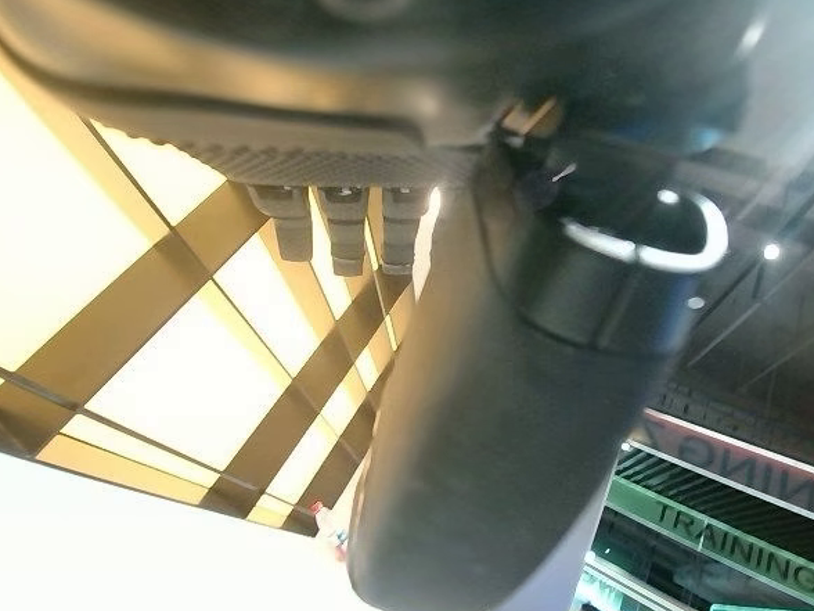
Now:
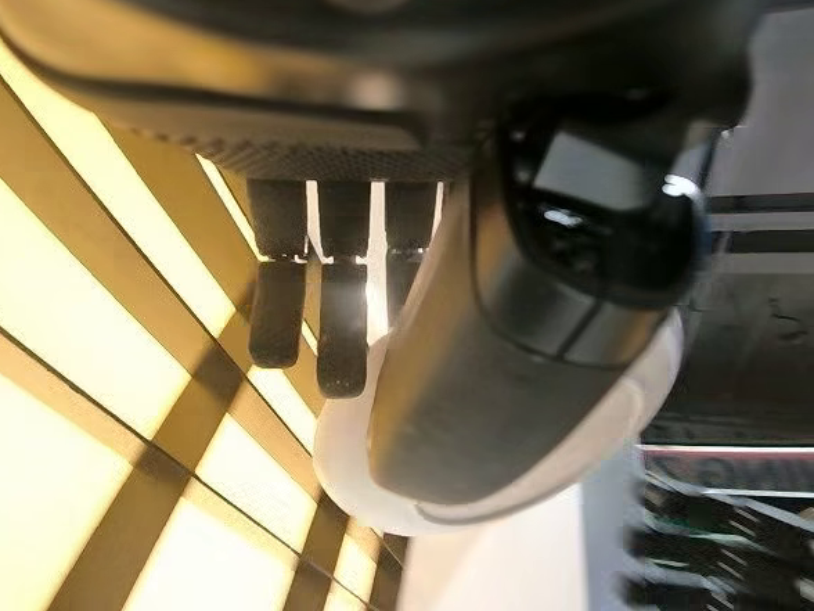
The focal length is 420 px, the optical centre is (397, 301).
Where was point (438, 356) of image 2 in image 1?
moved
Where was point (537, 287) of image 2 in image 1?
on the gripper
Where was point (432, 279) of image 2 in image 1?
moved
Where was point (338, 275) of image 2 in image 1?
moved
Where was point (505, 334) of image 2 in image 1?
on the gripper
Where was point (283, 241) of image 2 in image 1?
moved
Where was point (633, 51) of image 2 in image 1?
on the gripper
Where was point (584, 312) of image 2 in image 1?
on the gripper
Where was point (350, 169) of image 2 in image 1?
on the gripper
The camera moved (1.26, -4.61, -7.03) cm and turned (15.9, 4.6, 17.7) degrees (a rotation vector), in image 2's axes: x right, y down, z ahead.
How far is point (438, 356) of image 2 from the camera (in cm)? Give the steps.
Match in image 1: it moved, so can't triangulate
Depth ≈ 7.8 cm
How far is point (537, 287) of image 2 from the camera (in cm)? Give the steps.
Match in image 1: it moves with the camera, so can't triangulate
Depth ≈ 5.5 cm
